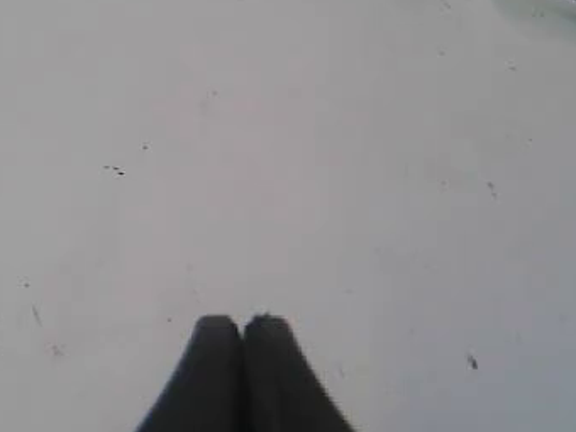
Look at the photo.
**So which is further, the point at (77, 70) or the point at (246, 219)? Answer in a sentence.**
Measured from the camera, the farther of the point at (77, 70) and the point at (246, 219) is the point at (77, 70).

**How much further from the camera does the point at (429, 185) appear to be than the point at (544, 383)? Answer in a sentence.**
The camera's distance to the point at (429, 185) is greater than its distance to the point at (544, 383) by 2.0 inches.

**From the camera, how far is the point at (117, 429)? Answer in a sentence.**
The point at (117, 429) has a depth from the camera of 9.6 inches.

